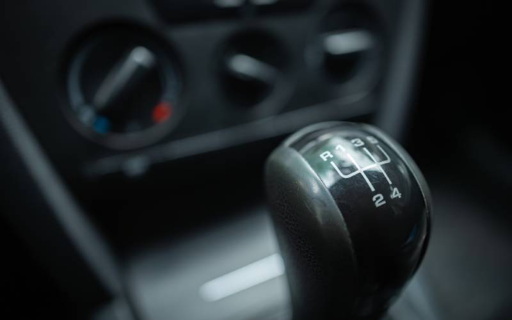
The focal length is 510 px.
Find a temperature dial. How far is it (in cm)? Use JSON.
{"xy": [123, 89], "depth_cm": 25.4}
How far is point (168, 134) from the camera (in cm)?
27.2
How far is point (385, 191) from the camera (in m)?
0.17
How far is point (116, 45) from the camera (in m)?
0.26
